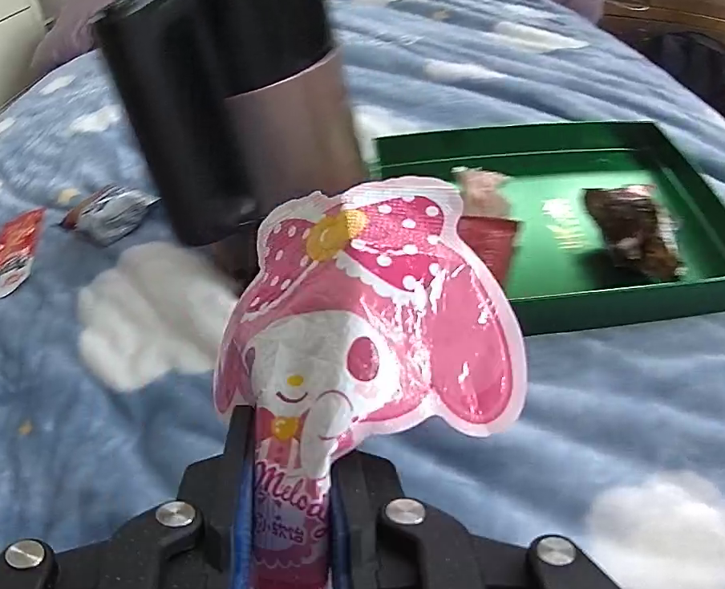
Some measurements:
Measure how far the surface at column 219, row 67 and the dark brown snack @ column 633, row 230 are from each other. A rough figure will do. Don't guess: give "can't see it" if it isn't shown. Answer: Roughly 29 cm
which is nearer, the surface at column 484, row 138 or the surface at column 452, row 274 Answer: The surface at column 452, row 274
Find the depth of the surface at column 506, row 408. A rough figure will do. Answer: Roughly 11 cm
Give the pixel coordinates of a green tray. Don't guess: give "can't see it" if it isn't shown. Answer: column 701, row 290
